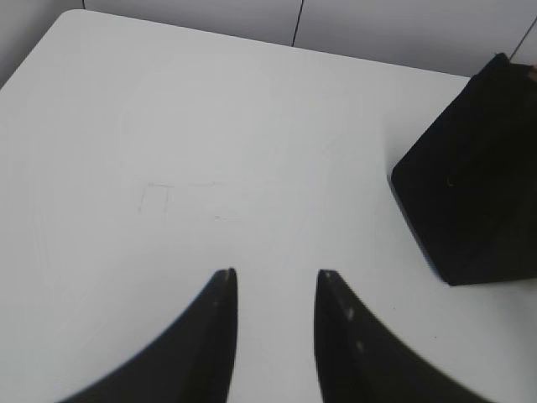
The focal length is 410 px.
Prompt: What's the approach distance from the fingertips to the bag near column 474, row 185, in centimetres?
Response: Approx. 22.7 centimeters.

Prompt: How far is the bag near column 474, row 185 displaced sideways from the gripper fingers, in centimetres?
Response: Right by 16.7 centimeters.

